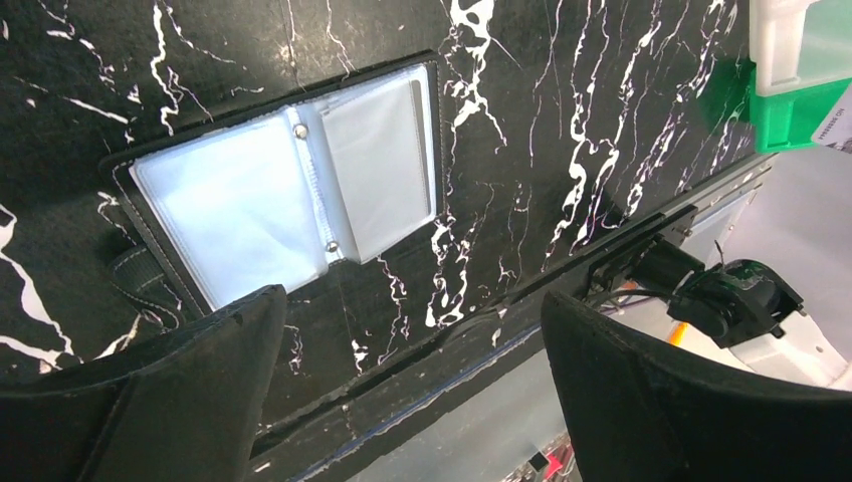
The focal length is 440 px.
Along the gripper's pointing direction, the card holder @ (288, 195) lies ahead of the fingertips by 69 millimetres.
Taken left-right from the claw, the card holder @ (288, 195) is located 59 millimetres to the left.
